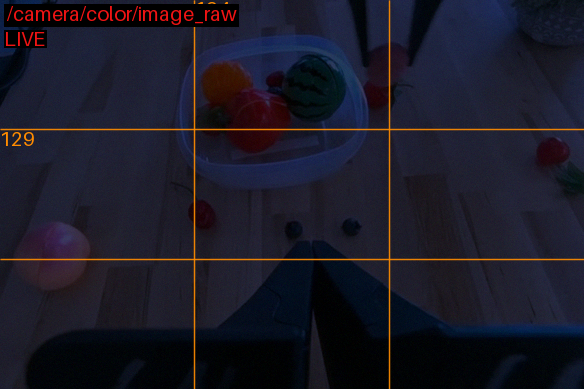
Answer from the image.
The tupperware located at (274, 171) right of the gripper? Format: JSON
{"result": false}
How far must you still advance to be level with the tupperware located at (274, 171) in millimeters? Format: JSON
{"result_mm": 199}
